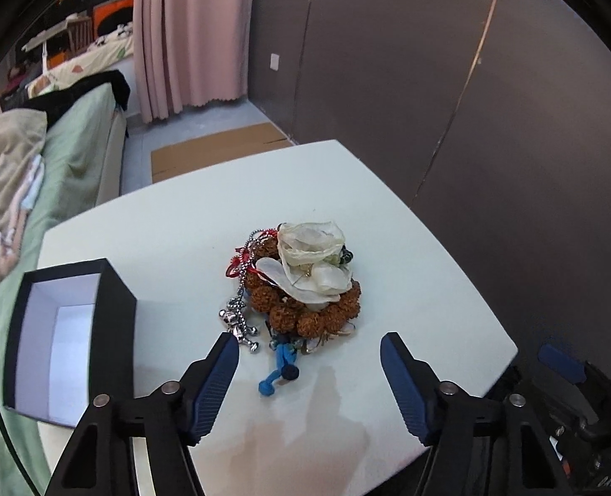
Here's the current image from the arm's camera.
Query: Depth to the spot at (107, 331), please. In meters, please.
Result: 0.123 m
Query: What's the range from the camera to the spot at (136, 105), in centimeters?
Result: 114.1 cm
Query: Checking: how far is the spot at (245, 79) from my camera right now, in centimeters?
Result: 140.7 cm
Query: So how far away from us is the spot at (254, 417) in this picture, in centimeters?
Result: 14.1 cm
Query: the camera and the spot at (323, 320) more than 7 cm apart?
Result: yes
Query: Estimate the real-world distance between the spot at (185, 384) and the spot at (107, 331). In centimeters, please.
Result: 10.1 cm
